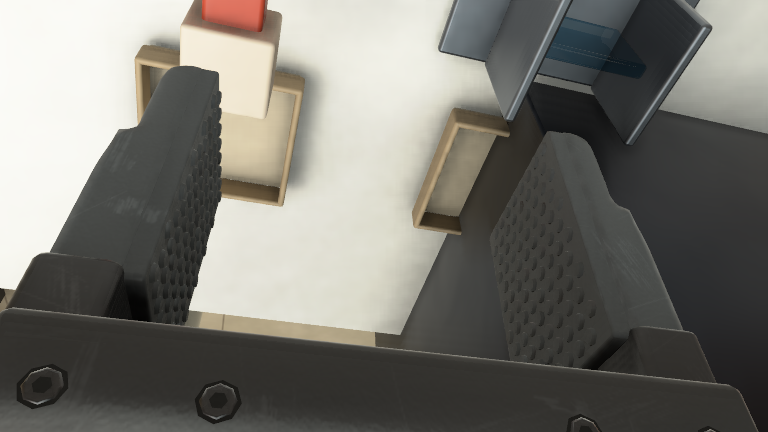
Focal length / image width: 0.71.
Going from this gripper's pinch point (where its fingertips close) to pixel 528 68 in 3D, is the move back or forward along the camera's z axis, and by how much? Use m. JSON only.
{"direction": "forward", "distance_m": 0.127}

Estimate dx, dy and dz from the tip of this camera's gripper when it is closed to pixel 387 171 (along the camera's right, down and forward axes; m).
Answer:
(0.005, -0.019, 0.247)

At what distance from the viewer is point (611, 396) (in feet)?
0.233

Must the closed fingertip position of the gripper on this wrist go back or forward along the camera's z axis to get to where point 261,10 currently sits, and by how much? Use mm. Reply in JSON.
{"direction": "forward", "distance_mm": 70}

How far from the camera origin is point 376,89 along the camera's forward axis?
335mm

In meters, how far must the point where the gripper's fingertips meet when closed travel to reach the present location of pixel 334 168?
0.246

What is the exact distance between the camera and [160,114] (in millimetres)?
98

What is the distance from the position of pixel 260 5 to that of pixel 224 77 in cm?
3.0

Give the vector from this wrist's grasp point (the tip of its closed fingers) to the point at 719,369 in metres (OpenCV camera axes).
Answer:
(0.122, 0.067, 0.067)

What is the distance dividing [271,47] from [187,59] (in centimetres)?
3.2

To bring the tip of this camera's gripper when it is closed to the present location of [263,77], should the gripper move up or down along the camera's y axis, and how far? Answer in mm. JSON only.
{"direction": "up", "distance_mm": 41}

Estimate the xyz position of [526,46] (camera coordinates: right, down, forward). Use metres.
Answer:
(0.068, -0.081, 0.263)

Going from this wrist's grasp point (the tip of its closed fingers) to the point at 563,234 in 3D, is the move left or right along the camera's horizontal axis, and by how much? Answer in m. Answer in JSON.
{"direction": "right", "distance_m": 0.037}

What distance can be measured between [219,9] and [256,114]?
41 millimetres

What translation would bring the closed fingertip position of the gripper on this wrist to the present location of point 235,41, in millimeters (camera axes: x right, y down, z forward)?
(-51, -51, 70)

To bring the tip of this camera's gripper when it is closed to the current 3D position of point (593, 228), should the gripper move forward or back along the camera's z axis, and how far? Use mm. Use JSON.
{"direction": "back", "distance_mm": 27}

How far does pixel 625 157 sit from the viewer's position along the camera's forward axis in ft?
0.967

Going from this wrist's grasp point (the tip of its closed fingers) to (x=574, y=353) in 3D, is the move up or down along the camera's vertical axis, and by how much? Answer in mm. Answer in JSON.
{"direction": "down", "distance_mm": 36}

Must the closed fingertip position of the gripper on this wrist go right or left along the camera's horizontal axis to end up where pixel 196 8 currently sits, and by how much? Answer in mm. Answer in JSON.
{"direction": "left", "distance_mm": 68}

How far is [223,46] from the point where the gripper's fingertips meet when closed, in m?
0.103
